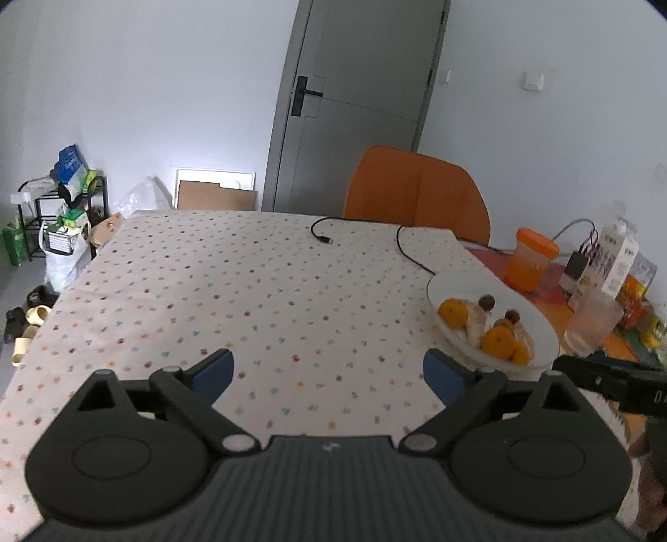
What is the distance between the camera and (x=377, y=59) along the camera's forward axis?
4.705ft

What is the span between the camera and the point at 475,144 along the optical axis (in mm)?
1265

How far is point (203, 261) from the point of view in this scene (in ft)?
1.333

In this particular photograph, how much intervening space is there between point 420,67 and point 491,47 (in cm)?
53.9

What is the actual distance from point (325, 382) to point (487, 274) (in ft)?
1.407

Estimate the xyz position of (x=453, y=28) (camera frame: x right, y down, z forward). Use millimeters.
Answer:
(719, -1482, 1285)

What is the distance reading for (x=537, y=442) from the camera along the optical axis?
0.051 meters

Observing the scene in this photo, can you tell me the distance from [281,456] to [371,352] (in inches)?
10.73

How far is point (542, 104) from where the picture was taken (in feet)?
2.785

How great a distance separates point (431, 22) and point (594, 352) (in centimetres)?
195.6

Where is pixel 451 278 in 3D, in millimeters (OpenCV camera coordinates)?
(174, -1, 432)

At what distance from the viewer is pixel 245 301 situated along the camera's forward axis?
35.0 cm

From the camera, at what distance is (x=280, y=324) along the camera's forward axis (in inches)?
13.00

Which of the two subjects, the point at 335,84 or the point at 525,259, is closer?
the point at 525,259

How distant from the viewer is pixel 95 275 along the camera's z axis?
1.052ft

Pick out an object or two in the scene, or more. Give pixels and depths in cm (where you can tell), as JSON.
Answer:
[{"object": "dotted tablecloth", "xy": [250, 292], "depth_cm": 36.6}, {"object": "milk carton", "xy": [617, 259]}, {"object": "orange chair", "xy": [417, 192], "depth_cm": 87.6}]

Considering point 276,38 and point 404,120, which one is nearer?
point 276,38

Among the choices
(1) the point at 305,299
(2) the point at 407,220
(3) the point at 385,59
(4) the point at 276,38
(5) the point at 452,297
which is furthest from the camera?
(3) the point at 385,59
